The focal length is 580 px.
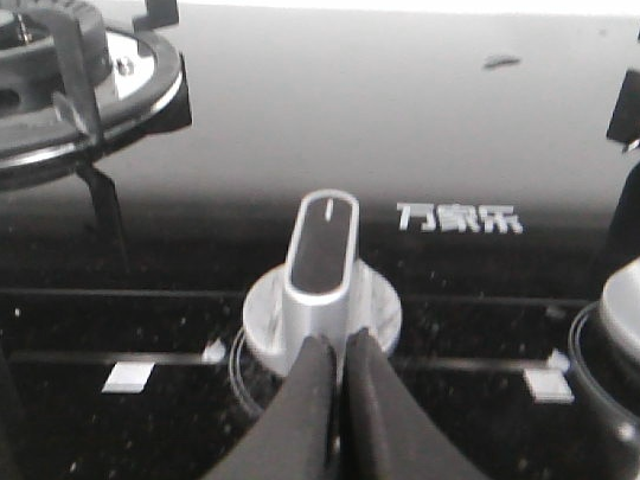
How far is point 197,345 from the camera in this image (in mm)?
176

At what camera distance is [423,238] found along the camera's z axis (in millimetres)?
219

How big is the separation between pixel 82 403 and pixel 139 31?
278 mm

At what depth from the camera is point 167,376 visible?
0.167 meters

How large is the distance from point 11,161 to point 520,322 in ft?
0.688

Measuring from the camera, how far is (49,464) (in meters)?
0.147

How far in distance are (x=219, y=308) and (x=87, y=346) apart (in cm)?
3.9

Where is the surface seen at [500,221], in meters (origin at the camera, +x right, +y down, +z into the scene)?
(0.072, -0.008, 0.230)

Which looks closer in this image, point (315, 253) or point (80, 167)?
point (315, 253)

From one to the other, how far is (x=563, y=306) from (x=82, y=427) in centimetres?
14.6

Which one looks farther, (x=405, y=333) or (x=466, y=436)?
(x=405, y=333)

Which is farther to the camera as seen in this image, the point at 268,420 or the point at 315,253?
the point at 315,253

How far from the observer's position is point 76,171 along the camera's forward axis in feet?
0.846

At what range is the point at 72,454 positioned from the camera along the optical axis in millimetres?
148

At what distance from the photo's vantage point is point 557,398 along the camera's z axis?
16.1 cm

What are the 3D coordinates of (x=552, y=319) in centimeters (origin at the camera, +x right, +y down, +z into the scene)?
(7.4, 2.5, 18.5)

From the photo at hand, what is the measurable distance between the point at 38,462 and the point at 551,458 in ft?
0.410

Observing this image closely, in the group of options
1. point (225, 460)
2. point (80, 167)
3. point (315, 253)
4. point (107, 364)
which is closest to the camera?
point (225, 460)

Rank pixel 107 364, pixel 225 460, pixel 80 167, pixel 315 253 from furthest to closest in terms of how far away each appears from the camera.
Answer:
pixel 80 167 → pixel 107 364 → pixel 315 253 → pixel 225 460

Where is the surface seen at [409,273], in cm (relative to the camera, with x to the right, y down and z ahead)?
(3.1, 1.2, 20.3)

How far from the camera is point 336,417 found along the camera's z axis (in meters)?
0.105

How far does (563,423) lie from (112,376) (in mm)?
122

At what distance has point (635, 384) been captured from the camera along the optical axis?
0.537 feet
